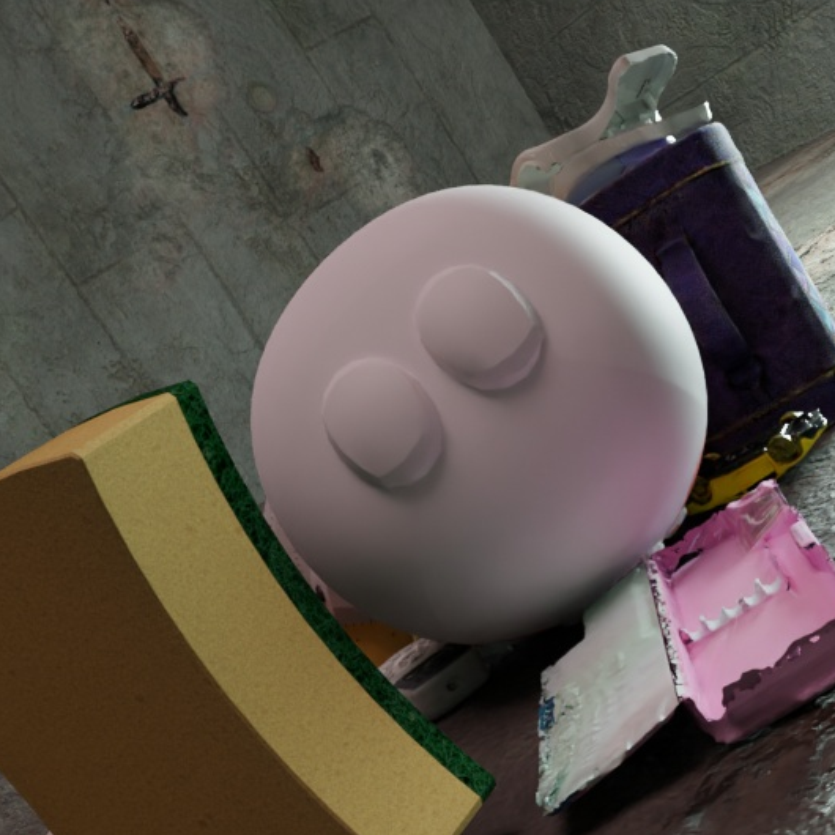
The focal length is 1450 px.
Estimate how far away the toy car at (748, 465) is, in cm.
89.7
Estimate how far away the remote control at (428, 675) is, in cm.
90.7
